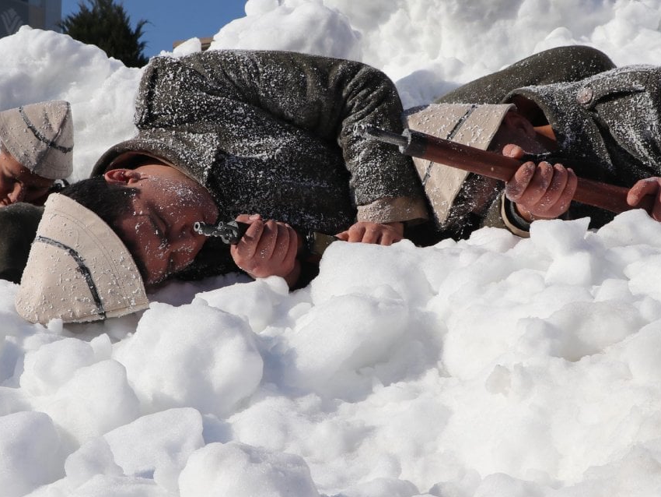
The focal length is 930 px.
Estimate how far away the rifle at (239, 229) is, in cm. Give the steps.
Edges: (194, 225), (325, 249)
Actual size ≈ 20.5 cm
Apparent size = √((325 − 194)² + (249 − 225)²) = 133 px
Depth = focal length × actual size ÷ apparent size = 930 × 20.5 ÷ 133 = 143.3 cm
